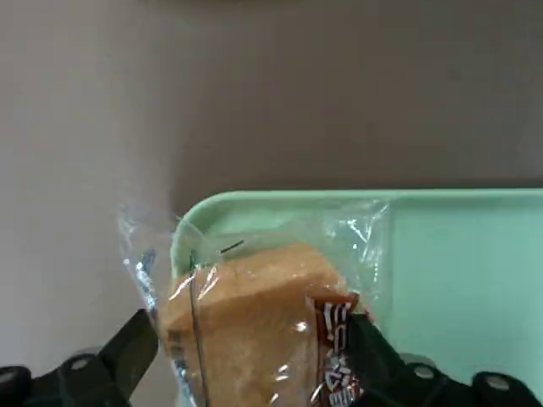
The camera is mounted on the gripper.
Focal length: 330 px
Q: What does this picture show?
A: A black gripper is at a clear plastic package of what looks like bread, at the corner of a pale green tray.
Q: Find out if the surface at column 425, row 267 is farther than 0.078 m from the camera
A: Yes.
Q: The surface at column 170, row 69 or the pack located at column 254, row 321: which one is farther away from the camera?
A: The surface at column 170, row 69.
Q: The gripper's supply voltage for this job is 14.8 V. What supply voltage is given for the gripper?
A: 14.8 V
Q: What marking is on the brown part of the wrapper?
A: It has white lettering or characters printed on it.
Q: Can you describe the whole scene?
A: A pale green tray with a rounded corner sits on a plain greyish surface. A clear plastic package with a light brown, bread-like item inside lies over the tray's left edge. Black gripper fingers reach in from the bottom on both sides of the package.
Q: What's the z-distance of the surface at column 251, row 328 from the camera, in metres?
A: ~0.128 m.
